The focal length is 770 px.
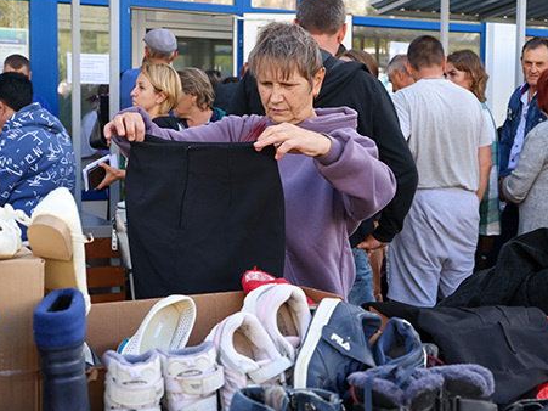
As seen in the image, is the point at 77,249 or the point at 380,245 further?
the point at 380,245

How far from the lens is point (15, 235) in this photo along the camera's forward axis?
1.37m

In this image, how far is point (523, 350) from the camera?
69.9 inches

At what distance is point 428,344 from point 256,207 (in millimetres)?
627

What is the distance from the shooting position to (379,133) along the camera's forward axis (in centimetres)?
300

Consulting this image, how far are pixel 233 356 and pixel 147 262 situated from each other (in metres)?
0.85

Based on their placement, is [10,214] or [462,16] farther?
[462,16]

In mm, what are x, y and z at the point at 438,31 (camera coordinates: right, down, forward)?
(1944, -2067, 9071)

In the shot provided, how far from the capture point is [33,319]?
1.24 metres

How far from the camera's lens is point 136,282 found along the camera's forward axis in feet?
7.28

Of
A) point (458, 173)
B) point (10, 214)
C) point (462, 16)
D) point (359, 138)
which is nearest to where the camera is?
point (10, 214)

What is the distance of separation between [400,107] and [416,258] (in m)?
0.83

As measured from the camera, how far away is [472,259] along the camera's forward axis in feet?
13.9

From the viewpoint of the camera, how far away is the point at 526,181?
424cm

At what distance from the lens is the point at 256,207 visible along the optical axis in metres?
2.10

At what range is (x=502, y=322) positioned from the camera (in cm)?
183

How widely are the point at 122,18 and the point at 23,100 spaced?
143 inches

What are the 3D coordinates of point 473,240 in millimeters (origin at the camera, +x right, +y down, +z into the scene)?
(1102, 191, 4198)

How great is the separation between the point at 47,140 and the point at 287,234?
85.2 inches

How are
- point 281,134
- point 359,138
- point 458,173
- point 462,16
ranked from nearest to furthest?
point 281,134
point 359,138
point 458,173
point 462,16

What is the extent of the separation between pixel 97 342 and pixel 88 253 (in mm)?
2156

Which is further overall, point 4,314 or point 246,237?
point 246,237

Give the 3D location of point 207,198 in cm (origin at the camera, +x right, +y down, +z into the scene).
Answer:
(-18, -2, 211)
